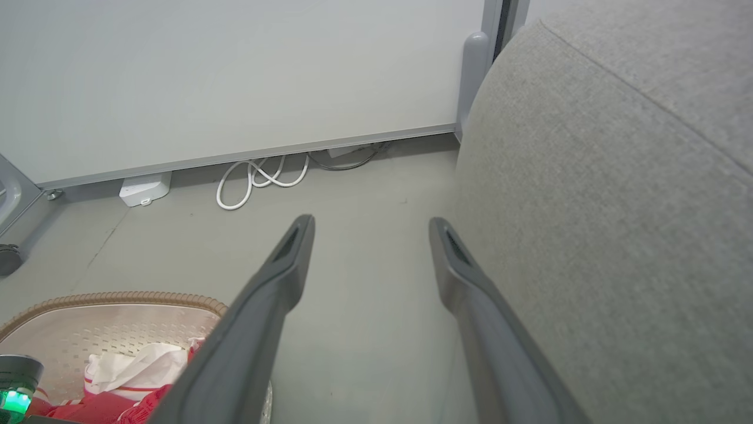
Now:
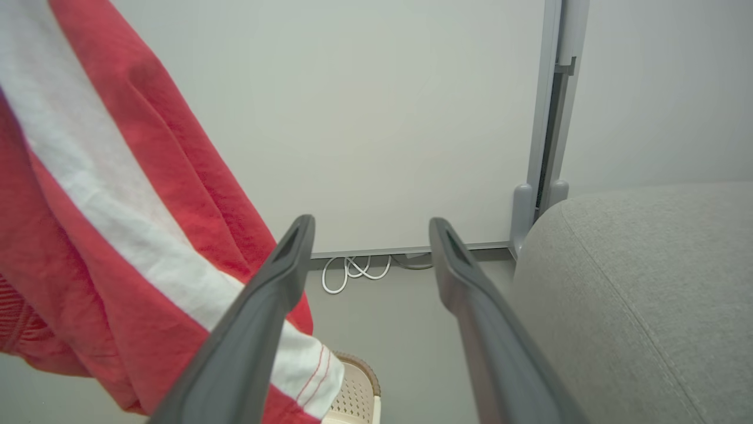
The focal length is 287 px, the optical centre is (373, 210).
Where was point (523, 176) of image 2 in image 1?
[477, 22]
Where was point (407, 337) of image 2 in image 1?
[325, 254]
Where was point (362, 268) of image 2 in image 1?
[271, 175]
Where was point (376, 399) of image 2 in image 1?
hidden
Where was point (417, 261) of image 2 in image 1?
[344, 160]
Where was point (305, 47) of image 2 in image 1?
out of view
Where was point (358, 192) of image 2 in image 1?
[234, 56]
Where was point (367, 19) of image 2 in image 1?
out of view
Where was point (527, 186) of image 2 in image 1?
[481, 36]
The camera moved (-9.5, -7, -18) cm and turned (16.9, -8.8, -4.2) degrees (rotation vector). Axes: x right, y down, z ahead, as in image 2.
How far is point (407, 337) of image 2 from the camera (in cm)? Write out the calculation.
Same point in image 1: (325, 254)
Lens distortion: small
Corrected for the turn = (325, 254) rotated by (-16.9, 8.8, 4.2) degrees = (361, 344)
Parallax in x = 361 - 407 = -46 px
Pixels from centre = 361 - 373 = -12 px
Depth = (focal length * move right - pixels from centre * move ahead) / parallax = (287 * (-9.5) - (-12) * (-18)) / (-46) = (-2726.5 - 216) / (-46) = -2942.5 / (-46) = 64.0 cm
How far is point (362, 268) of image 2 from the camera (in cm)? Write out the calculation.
Same point in image 1: (271, 175)
Lens distortion: small
Corrected for the turn = (271, 175) rotated by (-16.9, 8.8, 4.2) degrees = (318, 255)
Parallax in x = 318 - 362 = -44 px
Pixels from centre = 318 - 373 = -55 px
Depth = (focal length * move right - pixels from centre * move ahead) / parallax = (287 * (-9.5) - (-55) * (-18)) / (-44) = (-2726.5 - 990) / (-44) = -3716.5 / (-44) = 84.5 cm
